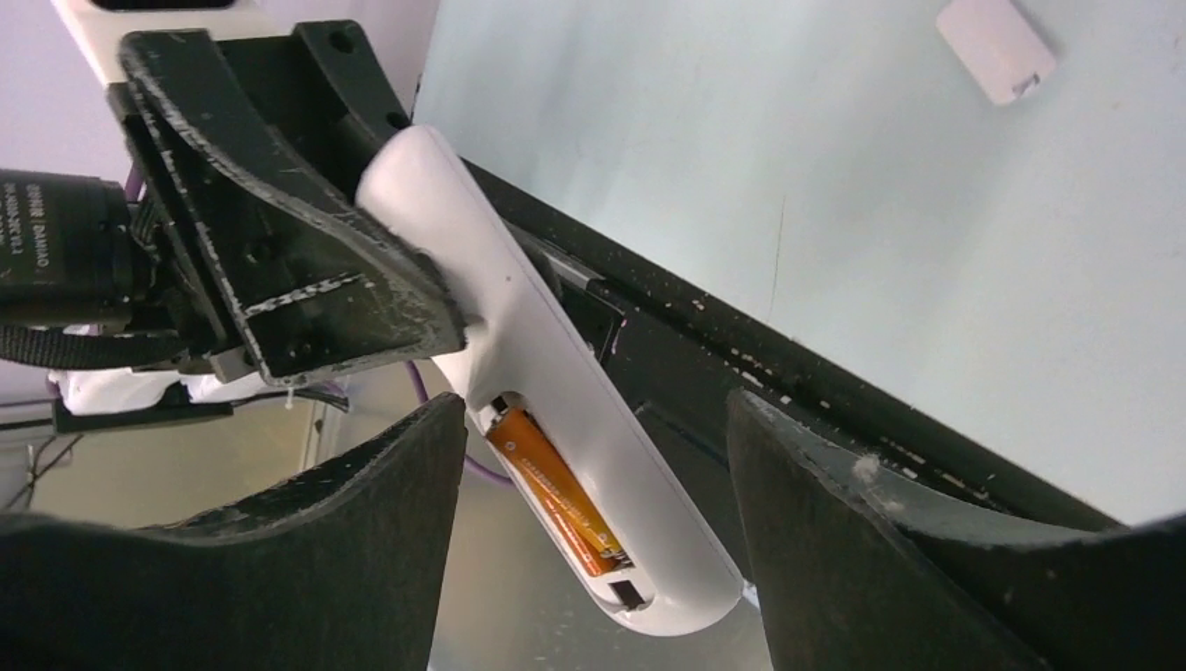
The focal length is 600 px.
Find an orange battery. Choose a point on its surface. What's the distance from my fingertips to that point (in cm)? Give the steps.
Where the fingertips would meet: pixel (595, 407), depth ≈ 14.9 cm
Orange battery: pixel (516, 436), depth ≈ 14.4 cm
Ahead = object depth - fingertip depth = 14.4 - 14.9 = -0.5 cm
Right of the fingertips ≈ -1.9 cm
Down from the fingertips ≈ 0.7 cm
Distance = sqrt(ahead^2 + right^2 + down^2) = sqrt((-0.5)^2 + (-1.9)^2 + 0.7^2) = 2.1 cm
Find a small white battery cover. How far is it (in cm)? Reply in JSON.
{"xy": [990, 35], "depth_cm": 28.2}
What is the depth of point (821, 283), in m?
0.343
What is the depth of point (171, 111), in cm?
15.1
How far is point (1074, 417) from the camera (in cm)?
26.9
